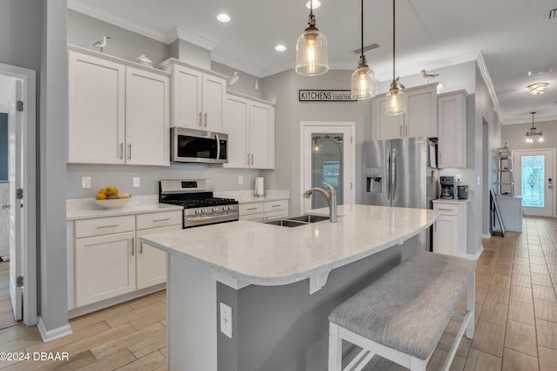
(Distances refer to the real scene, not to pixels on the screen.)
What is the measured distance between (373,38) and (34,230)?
165 inches

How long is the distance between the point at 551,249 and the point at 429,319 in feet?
17.4

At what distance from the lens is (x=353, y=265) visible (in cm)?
173

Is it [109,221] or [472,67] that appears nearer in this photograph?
[109,221]

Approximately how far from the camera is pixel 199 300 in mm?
1367

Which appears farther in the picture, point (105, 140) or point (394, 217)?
point (105, 140)

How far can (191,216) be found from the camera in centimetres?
312

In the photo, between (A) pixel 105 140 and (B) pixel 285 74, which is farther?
(B) pixel 285 74

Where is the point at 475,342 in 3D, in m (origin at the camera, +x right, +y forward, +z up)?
(1.47, 2.10, -1.17)

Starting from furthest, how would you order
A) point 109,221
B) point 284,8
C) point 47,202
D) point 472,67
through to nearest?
point 472,67 → point 284,8 → point 109,221 → point 47,202

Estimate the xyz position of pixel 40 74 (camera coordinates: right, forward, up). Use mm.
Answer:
(-1888, 2239, 879)

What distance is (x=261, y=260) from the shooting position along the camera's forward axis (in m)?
1.05

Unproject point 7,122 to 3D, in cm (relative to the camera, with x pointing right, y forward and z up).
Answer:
(-437, 454, 102)

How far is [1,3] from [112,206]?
5.84ft

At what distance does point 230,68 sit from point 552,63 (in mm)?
5136

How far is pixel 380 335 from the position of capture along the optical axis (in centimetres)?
111

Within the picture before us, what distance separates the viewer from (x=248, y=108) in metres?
4.29

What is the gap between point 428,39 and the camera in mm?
3724

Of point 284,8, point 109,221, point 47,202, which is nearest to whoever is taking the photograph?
point 47,202

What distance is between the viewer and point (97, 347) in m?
2.02

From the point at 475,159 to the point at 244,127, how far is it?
3.48m

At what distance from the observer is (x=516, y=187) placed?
8.76 metres

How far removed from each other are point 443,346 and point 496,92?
6.11 m
